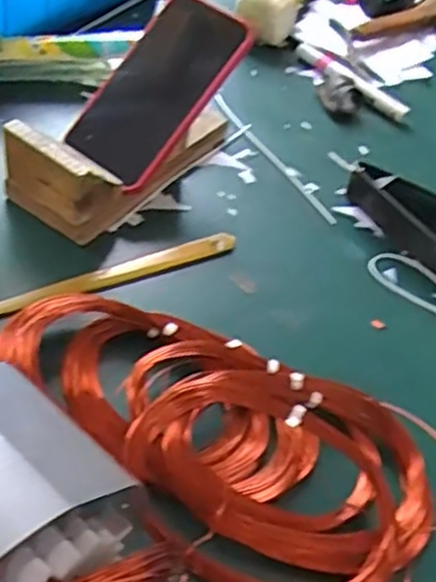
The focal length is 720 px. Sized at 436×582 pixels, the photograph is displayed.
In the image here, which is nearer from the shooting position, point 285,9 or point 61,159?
point 61,159

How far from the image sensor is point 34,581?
222 mm

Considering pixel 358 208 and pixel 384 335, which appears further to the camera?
pixel 358 208

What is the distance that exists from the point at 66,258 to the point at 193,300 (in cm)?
10.1

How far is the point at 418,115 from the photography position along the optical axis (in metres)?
0.745

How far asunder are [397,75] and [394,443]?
0.479 m

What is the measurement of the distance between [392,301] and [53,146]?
0.280 metres

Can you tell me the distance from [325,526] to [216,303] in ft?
0.612

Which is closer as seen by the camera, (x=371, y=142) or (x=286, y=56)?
(x=371, y=142)

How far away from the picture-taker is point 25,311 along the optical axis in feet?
1.558

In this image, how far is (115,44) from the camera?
0.682 metres

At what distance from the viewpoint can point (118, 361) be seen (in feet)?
1.570

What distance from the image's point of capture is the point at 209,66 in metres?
0.599

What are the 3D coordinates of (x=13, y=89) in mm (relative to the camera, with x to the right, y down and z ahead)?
(-189, -185, 658)

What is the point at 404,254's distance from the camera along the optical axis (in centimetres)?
60.6

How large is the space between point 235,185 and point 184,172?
4.6cm

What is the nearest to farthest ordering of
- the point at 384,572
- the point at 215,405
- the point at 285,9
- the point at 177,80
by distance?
1. the point at 384,572
2. the point at 215,405
3. the point at 177,80
4. the point at 285,9

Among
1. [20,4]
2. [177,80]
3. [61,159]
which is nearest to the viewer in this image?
[61,159]

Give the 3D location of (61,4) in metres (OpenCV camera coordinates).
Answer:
(-0.158, -0.289, 0.728)

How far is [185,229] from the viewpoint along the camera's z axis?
589 mm

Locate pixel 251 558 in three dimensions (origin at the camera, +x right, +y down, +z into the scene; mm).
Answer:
(18, 149, 400)

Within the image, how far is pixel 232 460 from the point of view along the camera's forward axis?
0.435 meters

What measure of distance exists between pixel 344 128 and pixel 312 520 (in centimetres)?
42.1
